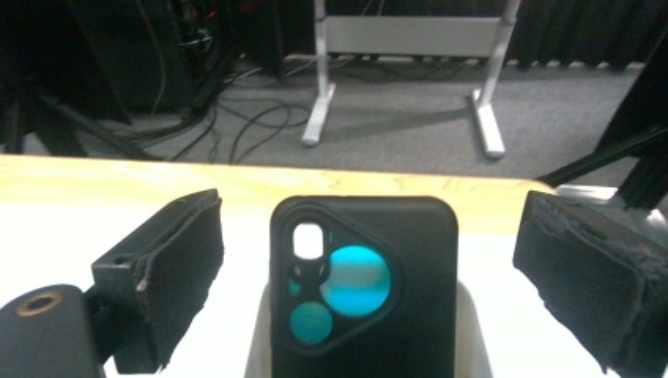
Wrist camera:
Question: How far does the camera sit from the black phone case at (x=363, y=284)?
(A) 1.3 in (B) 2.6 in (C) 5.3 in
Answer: (C) 5.3 in

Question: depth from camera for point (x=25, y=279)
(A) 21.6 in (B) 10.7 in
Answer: (B) 10.7 in

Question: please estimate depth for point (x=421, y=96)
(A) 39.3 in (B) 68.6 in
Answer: (B) 68.6 in

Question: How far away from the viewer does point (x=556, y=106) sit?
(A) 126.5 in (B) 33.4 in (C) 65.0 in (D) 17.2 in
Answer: (C) 65.0 in

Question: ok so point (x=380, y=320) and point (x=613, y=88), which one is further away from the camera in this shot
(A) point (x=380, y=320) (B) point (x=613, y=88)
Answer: (B) point (x=613, y=88)

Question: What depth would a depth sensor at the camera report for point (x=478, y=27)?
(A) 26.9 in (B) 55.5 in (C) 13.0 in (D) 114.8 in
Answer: (B) 55.5 in

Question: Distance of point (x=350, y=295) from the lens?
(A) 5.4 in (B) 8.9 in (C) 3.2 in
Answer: (A) 5.4 in

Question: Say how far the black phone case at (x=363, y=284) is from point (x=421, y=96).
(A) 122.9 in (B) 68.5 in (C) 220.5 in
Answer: (B) 68.5 in

